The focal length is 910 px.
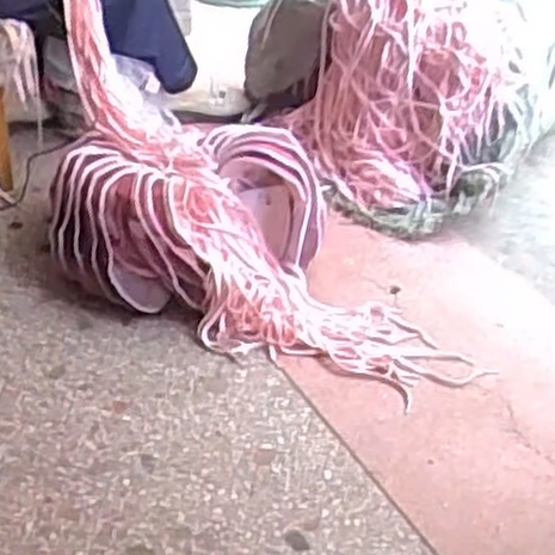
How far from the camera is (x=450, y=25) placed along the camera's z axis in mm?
1814

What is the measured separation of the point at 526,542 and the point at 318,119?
111.2 cm

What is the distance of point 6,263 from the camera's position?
148.1 centimetres

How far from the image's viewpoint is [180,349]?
131.4cm

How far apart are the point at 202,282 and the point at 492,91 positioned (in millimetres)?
726

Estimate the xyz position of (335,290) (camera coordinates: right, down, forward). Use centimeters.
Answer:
(9.6, 2.2, 149.6)

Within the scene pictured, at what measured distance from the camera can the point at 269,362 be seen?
1305mm

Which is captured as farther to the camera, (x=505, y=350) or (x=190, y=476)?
(x=505, y=350)

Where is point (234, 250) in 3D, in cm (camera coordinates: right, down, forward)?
(-6.6, -4.2, 140.3)

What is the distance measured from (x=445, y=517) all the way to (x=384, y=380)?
26.6 centimetres

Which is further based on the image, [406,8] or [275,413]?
[406,8]

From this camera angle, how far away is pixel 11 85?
1.591 meters

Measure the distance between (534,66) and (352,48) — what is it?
356mm

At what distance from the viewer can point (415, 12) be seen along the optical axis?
5.999 ft

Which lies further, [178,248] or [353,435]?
[178,248]

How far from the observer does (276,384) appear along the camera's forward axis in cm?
126.2

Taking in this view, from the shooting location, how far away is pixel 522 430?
1.230 metres

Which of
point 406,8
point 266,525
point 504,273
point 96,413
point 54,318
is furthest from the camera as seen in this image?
point 406,8

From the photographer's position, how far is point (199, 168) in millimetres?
1475

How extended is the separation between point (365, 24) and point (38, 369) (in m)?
0.994

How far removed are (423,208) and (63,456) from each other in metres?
0.874

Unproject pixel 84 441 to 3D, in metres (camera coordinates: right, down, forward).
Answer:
(-0.244, 0.206, 1.127)

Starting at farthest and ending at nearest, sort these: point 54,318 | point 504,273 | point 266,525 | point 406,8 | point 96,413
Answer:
1. point 406,8
2. point 504,273
3. point 54,318
4. point 96,413
5. point 266,525
